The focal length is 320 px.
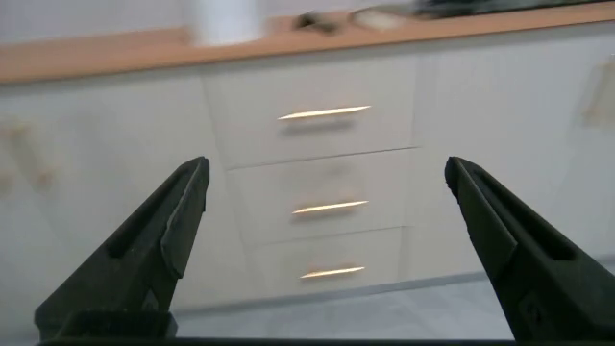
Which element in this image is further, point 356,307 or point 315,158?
point 356,307

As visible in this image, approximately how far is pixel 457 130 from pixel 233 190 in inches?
18.55

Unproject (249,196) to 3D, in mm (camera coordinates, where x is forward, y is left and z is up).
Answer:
(661, 118, -50)

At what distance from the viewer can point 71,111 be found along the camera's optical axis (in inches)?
21.22

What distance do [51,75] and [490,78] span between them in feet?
2.47

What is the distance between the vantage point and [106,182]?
0.62 m

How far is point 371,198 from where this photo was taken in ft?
2.27

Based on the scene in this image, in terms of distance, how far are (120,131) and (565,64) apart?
0.83 metres

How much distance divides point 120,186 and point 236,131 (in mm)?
266

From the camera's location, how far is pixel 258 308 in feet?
3.01

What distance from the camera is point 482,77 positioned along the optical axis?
0.57 meters

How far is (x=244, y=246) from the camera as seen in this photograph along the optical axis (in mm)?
733

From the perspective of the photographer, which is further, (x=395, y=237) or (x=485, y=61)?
(x=395, y=237)

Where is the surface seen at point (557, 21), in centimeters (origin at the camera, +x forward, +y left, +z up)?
(52.3, -42.4, 25.4)

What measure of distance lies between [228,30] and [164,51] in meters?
0.10

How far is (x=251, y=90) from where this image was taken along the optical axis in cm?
54.7

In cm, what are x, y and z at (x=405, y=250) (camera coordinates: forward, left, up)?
(78.8, -25.2, -19.5)

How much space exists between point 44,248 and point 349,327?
0.76 m

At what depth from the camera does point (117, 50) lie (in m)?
0.55

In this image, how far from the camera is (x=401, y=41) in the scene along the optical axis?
20.52 inches
